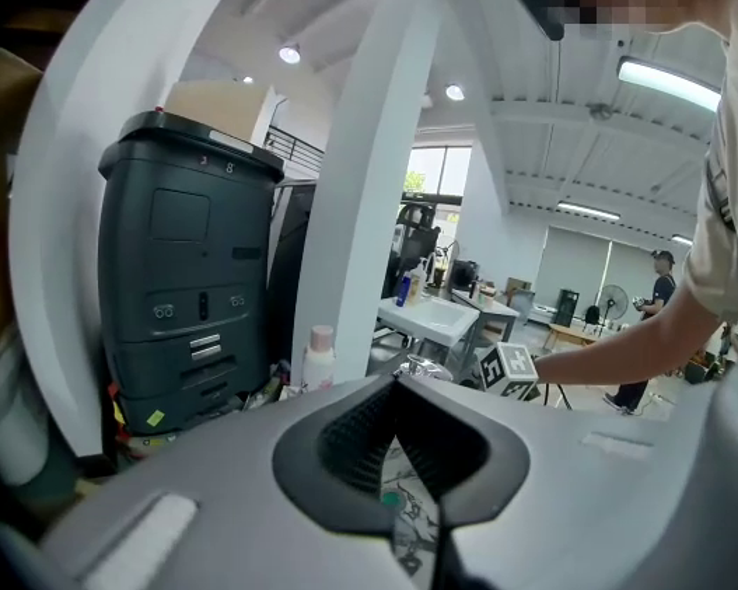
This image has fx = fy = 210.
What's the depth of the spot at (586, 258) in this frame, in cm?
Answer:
316.5 centimetres
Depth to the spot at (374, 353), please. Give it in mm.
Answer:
1707 millimetres
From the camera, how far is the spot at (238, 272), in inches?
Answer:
25.0 inches
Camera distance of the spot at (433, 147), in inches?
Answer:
188.4 inches
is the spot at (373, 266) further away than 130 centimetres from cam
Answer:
no
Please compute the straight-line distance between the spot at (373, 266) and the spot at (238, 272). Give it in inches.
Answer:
17.4 inches
